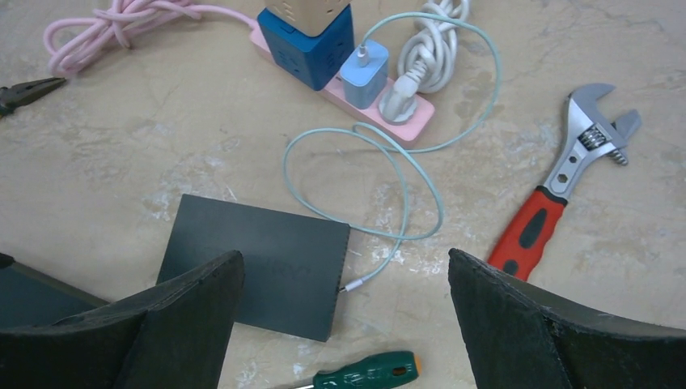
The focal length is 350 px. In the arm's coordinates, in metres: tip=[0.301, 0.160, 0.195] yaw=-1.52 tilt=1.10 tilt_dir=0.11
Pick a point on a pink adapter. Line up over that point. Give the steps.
Pink adapter: pixel (404, 133)
Spot straight below the gripper: (371, 283)
Error right in the image ≈ 0.035 m
Error up in the image ≈ 0.129 m
Image right, in the arm's axes = (cos(yaw), sin(yaw)) = (cos(-1.52), sin(-1.52)) = (0.051, -0.999)
Image up, in the arm's axes = (-sin(yaw), cos(yaw)) = (0.999, 0.051)
Move = error right · image right + error up · image up = 0.035 · (0.051, -0.999) + 0.129 · (0.999, 0.051) = (0.131, -0.028) m
Target = tip + move = (0.301, 0.160) + (0.131, -0.028) = (0.432, 0.132) m
Length of the move = √(0.131² + (-0.028)²) = 0.134 m
Lined up already (within 0.02 m)? 0.134 ≥ 0.02, so no
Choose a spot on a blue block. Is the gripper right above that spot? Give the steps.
Blue block: pixel (365, 79)
Spot straight below the gripper: (371, 283)
Error right in the image ≈ 0.003 m
Error up in the image ≈ 0.158 m
Image right, in the arm's axes = (cos(yaw), sin(yaw)) = (cos(-1.52), sin(-1.52)) = (0.051, -0.999)
Image up, in the arm's axes = (-sin(yaw), cos(yaw)) = (0.999, 0.051)
Move = error right · image right + error up · image up = 0.003 · (0.051, -0.999) + 0.158 · (0.999, 0.051) = (0.158, 0.005) m
Target = tip + move = (0.301, 0.160) + (0.158, 0.005) = (0.459, 0.165) m
Length of the move = √(0.158² + 0.005²) = 0.158 m
Lined up (within 0.02 m)? 0.158 ≥ 0.02, so no
